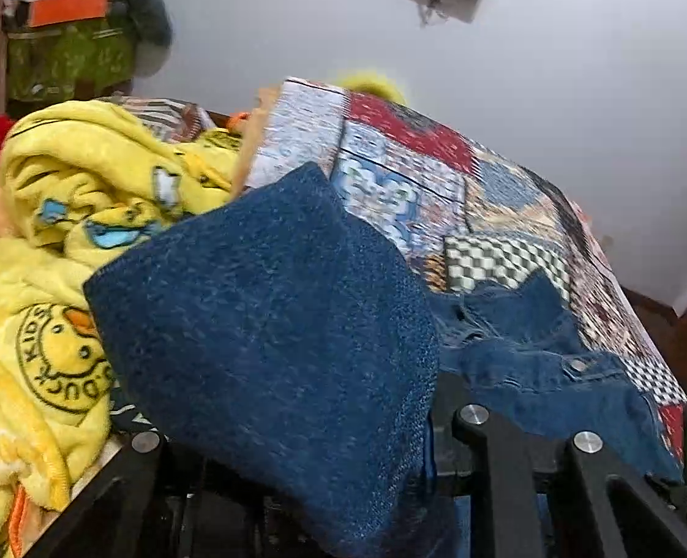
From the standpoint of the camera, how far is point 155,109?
739 millimetres

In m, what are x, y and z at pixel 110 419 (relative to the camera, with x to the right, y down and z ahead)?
(-0.168, 0.104, 0.220)

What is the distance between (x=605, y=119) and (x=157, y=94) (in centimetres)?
185.8

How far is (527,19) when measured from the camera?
3.146ft

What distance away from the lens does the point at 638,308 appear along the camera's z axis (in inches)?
64.79

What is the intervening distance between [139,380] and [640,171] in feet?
6.01

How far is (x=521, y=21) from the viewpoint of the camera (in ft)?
3.18

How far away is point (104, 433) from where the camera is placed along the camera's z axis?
0.22m

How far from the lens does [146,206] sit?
0.984 ft

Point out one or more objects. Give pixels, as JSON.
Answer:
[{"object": "orange box", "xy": [69, 8]}, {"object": "yellow duck-print blanket", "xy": [30, 343]}]

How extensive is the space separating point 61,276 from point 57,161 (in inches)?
4.41

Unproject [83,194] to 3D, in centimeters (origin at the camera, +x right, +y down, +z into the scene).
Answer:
(-24.0, -7.1, 27.9)

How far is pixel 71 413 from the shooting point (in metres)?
0.21

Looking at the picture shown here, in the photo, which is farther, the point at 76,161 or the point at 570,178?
the point at 570,178

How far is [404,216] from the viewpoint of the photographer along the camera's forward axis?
0.52 m

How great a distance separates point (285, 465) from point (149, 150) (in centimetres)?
38.2

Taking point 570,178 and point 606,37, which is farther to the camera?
point 570,178

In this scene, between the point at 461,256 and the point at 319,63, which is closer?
the point at 461,256
